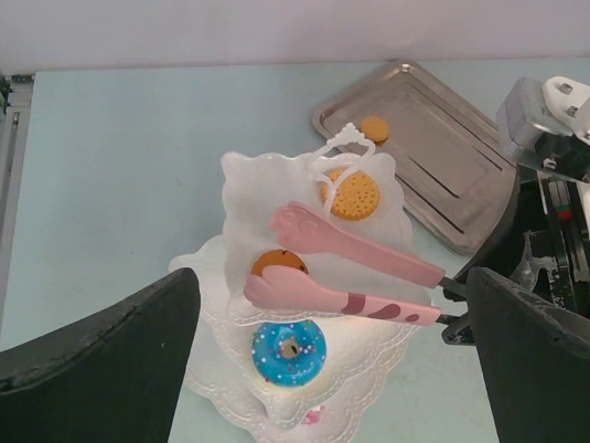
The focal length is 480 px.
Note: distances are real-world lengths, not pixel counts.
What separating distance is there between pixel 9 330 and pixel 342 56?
0.649 metres

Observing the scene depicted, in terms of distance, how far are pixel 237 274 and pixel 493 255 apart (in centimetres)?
17.7

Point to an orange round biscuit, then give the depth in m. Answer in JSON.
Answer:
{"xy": [351, 193], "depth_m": 0.386}

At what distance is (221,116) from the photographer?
30.05 inches

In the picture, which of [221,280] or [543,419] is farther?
[221,280]

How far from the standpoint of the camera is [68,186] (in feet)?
2.224

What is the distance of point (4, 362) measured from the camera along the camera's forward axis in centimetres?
8.2

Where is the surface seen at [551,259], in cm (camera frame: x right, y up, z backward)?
(12.6, -1.8, -22.2)

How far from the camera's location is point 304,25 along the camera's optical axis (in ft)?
2.555

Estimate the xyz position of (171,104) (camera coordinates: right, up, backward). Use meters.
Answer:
(-0.193, 0.184, -0.767)

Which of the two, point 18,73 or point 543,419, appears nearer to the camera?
point 543,419

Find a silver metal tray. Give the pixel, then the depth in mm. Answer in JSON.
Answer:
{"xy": [427, 143], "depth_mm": 771}

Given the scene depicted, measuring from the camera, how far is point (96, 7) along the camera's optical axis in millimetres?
703

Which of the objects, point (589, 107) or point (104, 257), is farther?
point (104, 257)

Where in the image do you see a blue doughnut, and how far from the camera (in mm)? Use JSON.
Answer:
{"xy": [289, 352], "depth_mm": 431}

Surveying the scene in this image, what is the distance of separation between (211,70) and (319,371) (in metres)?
0.577

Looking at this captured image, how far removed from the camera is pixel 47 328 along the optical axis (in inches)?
22.75

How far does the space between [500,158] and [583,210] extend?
0.598 metres

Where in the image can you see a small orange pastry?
(279, 261)

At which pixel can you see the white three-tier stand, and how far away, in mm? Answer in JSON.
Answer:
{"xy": [306, 441], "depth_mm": 521}

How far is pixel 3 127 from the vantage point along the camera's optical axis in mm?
762

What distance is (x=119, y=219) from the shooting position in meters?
0.657
